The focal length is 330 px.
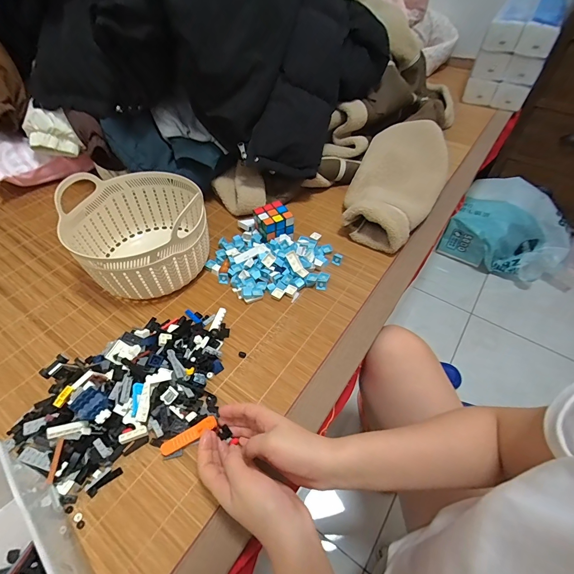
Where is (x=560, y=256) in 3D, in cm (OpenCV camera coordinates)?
(106.0, -11.9, 127.0)

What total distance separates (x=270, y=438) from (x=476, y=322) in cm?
103.8

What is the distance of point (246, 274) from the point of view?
59.4 cm

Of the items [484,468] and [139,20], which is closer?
[484,468]

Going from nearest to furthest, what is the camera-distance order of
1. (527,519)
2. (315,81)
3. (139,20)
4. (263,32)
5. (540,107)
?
1. (527,519)
2. (139,20)
3. (263,32)
4. (315,81)
5. (540,107)

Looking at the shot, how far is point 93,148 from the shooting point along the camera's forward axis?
675 millimetres

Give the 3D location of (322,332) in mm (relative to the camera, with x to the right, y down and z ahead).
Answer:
(58, 74, 528)

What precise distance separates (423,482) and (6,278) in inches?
29.46

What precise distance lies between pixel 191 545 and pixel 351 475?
19.3 cm

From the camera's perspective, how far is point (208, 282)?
59.9 centimetres

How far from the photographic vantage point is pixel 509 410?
37.3 centimetres

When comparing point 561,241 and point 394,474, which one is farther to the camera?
point 561,241

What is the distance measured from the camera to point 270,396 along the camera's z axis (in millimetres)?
461

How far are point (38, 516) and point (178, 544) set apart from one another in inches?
6.10

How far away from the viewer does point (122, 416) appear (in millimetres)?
423

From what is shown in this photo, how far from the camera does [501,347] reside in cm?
106.7

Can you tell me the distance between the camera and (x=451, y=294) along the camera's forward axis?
3.923 ft

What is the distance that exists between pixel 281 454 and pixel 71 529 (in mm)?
255

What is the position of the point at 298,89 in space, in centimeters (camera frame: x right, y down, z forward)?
(2.3, -41.0, 67.9)

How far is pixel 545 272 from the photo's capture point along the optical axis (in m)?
1.251

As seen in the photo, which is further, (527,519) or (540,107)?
(540,107)

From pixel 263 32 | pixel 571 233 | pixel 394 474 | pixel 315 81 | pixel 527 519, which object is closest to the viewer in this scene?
pixel 527 519

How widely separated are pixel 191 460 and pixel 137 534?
8.7 centimetres
